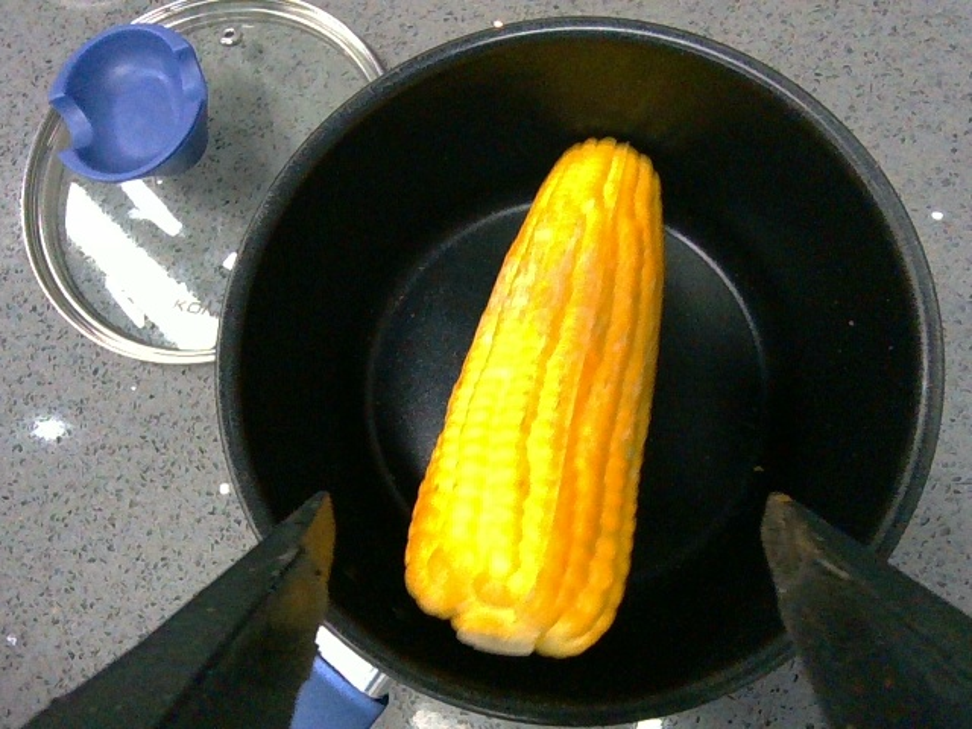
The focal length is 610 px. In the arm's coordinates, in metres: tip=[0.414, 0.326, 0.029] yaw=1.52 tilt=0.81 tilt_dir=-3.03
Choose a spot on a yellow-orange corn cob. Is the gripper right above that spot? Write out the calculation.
Yellow-orange corn cob: pixel (518, 555)
Going straight down, the gripper lands at: (549, 517)
Offset right in the picture: about -0.007 m
Offset up in the picture: about -0.009 m
Picture right, in the arm's axes = (cos(yaw), sin(yaw)) = (cos(1.52), sin(1.52)) = (0.051, 0.999)
Picture up, in the arm's axes = (-sin(yaw), cos(yaw)) = (-0.999, 0.051)
Move = offset right * picture right + offset up * picture up = -0.007 * (0.051, 0.999) + (-0.009) * (-0.999, 0.051) = (0.009, -0.007) m
Target = tip + move = (0.414, 0.326) + (0.009, -0.007) = (0.423, 0.319) m
Length of the move = sqrt(0.009^2 + (-0.007)^2) = 0.011 m
Lined up (within 0.02 m)? 0.011 < 0.02, so yes
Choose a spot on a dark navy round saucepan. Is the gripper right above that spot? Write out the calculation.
Dark navy round saucepan: pixel (798, 391)
Going straight down, the gripper lands at: (549, 517)
Offset right in the picture: about 0.079 m
Offset up in the picture: about 0.042 m
Picture right, in the arm's axes = (cos(yaw), sin(yaw)) = (cos(1.52), sin(1.52)) = (0.051, 0.999)
Picture up, in the arm's axes = (-sin(yaw), cos(yaw)) = (-0.999, 0.051)
Move = offset right * picture right + offset up * picture up = 0.079 * (0.051, 0.999) + 0.042 * (-0.999, 0.051) = (-0.038, 0.081) m
Target = tip + move = (0.414, 0.326) + (-0.038, 0.081) = (0.376, 0.407) m
Length of the move = sqrt((-0.038)^2 + 0.081^2) = 0.089 m
Lined up (within 0.02 m)? 0.089 >= 0.02, so no
